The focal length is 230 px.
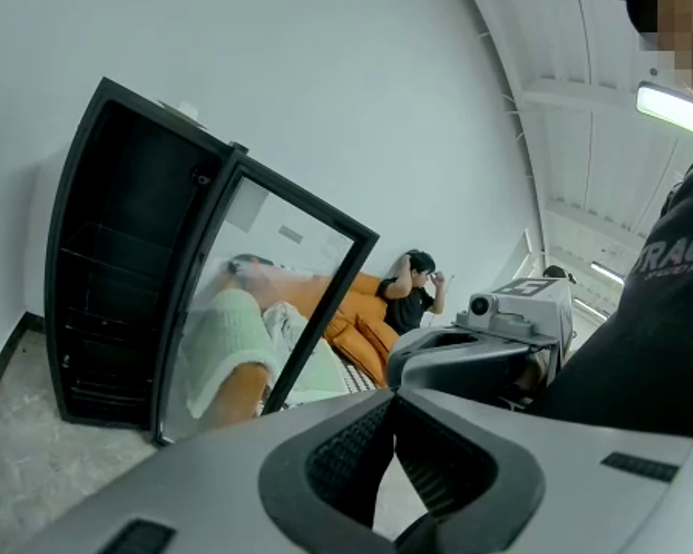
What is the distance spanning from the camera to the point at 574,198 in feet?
7.194

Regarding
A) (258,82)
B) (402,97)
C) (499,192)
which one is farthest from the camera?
(499,192)

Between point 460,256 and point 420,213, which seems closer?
point 420,213

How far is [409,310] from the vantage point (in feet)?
5.289

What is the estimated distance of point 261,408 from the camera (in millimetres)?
676

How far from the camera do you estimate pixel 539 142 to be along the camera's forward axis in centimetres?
181.6

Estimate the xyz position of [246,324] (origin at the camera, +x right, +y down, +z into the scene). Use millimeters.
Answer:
(-286, 134, 647)

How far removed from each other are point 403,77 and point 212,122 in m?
1.039

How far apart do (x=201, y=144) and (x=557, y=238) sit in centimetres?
512.0

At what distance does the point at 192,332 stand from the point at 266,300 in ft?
0.815

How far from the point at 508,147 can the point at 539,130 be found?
494 mm

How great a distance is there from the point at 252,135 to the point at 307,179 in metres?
0.341

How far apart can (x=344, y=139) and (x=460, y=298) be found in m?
2.377

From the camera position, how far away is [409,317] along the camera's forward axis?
1597 mm

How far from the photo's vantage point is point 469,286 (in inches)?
106.14

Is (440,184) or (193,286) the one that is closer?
(193,286)

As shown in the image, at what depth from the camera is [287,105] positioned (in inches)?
35.73

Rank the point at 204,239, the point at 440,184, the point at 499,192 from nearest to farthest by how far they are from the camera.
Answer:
the point at 204,239
the point at 440,184
the point at 499,192

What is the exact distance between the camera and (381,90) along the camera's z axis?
1057mm

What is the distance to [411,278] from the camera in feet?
5.389

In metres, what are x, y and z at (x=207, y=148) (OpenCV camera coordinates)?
(-0.324, -0.284, 0.465)

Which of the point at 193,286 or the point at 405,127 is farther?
the point at 405,127

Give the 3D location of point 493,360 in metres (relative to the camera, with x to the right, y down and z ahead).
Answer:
(0.095, 0.057, 0.130)
